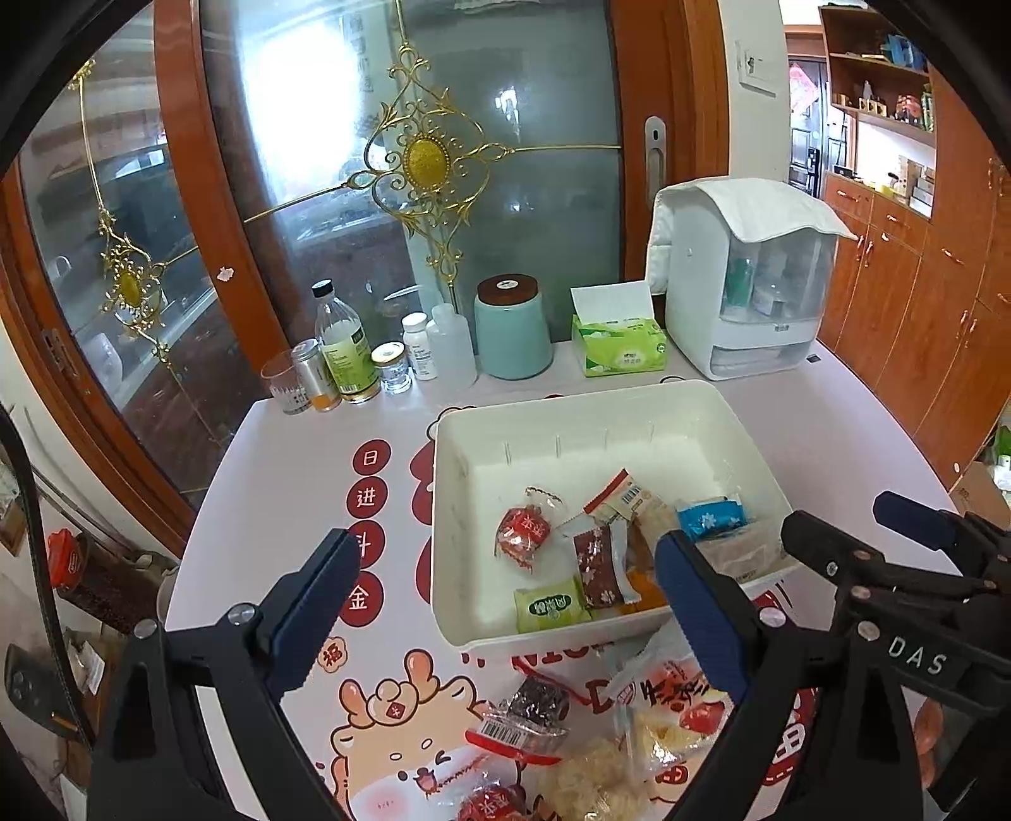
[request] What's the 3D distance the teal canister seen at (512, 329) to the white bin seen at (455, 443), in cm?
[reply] 19.1cm.
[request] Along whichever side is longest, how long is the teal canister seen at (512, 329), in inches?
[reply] 6.2in.
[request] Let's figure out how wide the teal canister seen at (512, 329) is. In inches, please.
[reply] 4.0in.
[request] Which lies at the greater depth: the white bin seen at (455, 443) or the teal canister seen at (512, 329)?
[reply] The teal canister.
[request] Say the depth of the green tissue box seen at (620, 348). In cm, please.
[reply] 53.0cm.
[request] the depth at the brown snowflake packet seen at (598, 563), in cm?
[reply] 32.1cm.
